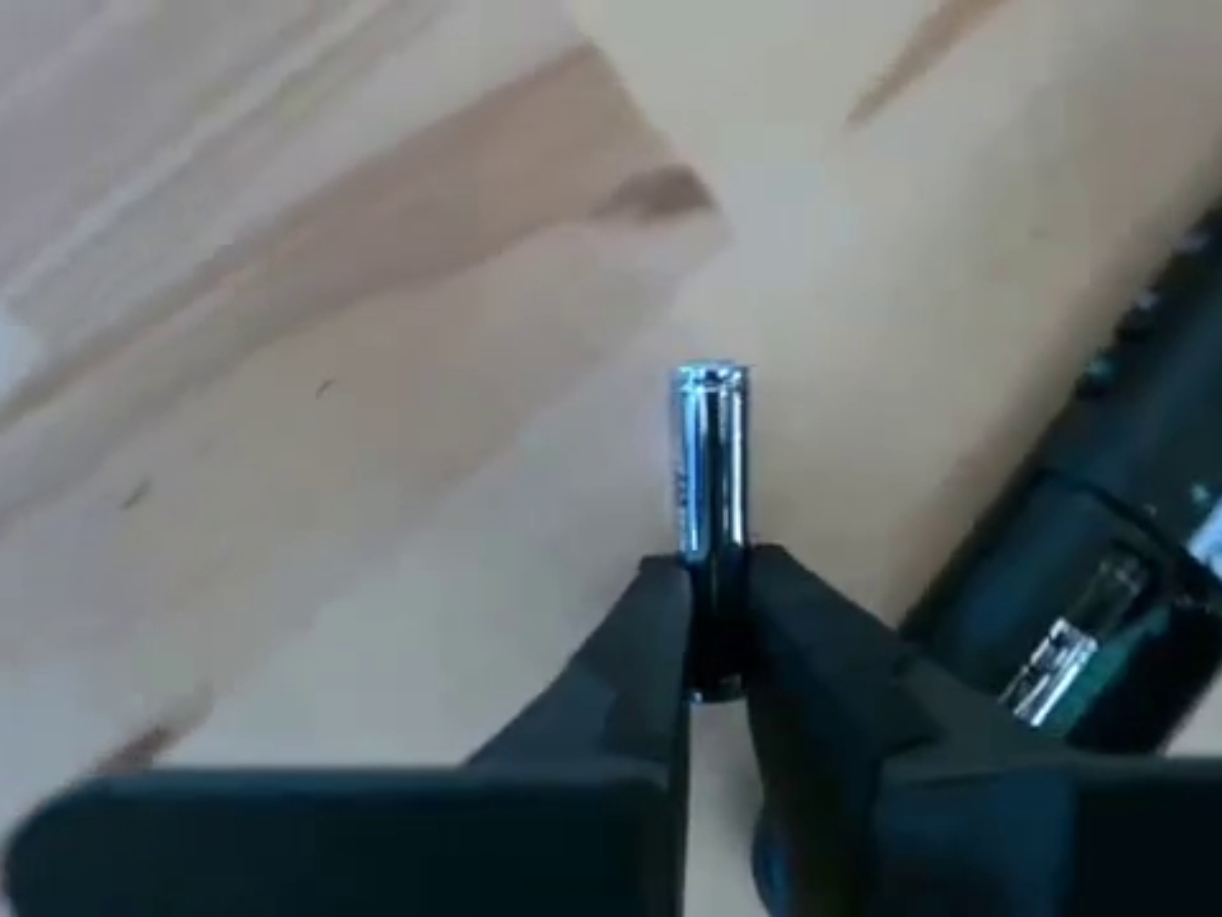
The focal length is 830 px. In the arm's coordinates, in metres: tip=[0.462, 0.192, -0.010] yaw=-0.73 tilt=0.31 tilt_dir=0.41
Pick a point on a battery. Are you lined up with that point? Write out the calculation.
Battery: pixel (711, 472)
Going straight down, the gripper lands at: (719, 601)
Gap right in the image ≈ -0.004 m
Gap up in the image ≈ 0.018 m
Image right, in the arm's axes = (cos(yaw), sin(yaw)) = (cos(-0.73), sin(-0.73)) = (0.745, -0.667)
Image up, in the arm's axes = (-sin(yaw), cos(yaw)) = (0.667, 0.745)
Move = gap right * image right + gap up * image up = -0.004 * (0.745, -0.667) + 0.018 * (0.667, 0.745) = (0.009, 0.016) m
Target = tip + move = (0.462, 0.192) + (0.009, 0.016) = (0.471, 0.208) m
Distance to move = sqrt(0.009^2 + 0.016^2) = 0.018 m
Lined up (within 0.02 m)? 0.018 < 0.02, so yes
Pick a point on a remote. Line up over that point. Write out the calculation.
Remote: pixel (1215, 546)
Going straight down, the gripper lands at: (719, 601)
Gap right in the image ≈ 0.052 m
Gap up in the image ≈ 0.011 m
Image right, in the arm's axes = (cos(yaw), sin(yaw)) = (cos(-0.73), sin(-0.73)) = (0.745, -0.667)
Image up, in the arm's axes = (-sin(yaw), cos(yaw)) = (0.667, 0.745)
Move = gap right * image right + gap up * image up = 0.052 * (0.745, -0.667) + 0.011 * (0.667, 0.745) = (0.046, -0.026) m
Target = tip + move = (0.462, 0.192) + (0.046, -0.026) = (0.508, 0.166) m
Distance to move = sqrt(0.046^2 + (-0.026)^2) = 0.053 m
Lined up to begin with (within 0.02 m)? 0.053 >= 0.02, so no
